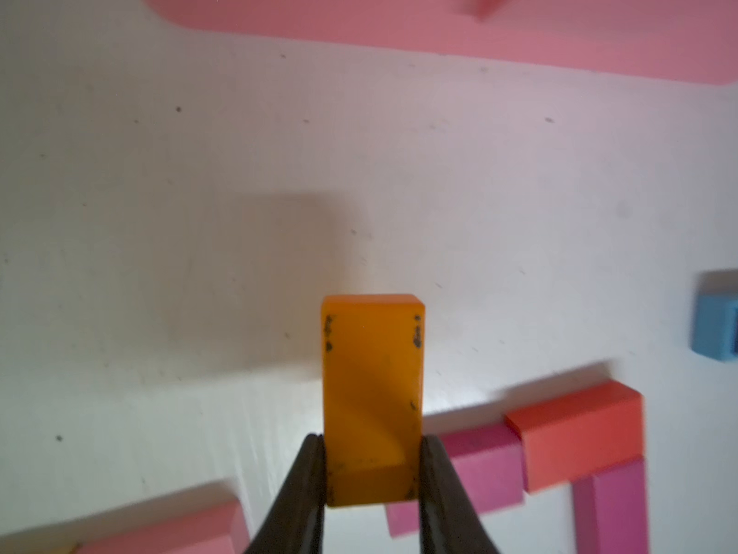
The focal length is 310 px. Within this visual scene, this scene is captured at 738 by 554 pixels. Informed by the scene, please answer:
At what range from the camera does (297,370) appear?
124 millimetres

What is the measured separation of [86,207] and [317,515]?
4.63 inches

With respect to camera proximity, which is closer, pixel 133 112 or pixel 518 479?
pixel 133 112

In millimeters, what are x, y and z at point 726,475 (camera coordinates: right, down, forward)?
(197, 103, 167)

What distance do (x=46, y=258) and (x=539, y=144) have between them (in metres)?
0.18

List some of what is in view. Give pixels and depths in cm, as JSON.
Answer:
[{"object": "orange block", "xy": [372, 373], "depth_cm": 8.3}]

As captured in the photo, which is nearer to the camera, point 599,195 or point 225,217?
point 225,217

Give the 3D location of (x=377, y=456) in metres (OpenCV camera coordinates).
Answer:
(0.002, 0.047, 0.086)

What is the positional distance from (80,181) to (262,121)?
0.206 ft

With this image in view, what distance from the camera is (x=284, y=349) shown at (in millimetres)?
122

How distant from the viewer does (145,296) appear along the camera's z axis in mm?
112

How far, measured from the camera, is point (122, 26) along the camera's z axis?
0.10 metres

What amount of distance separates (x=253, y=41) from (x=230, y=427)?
0.13 meters

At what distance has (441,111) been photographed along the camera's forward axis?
0.12 meters

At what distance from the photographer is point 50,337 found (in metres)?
0.11

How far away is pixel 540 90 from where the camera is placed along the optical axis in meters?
0.12

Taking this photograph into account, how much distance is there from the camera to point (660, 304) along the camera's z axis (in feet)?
0.48

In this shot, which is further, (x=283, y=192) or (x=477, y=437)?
(x=477, y=437)
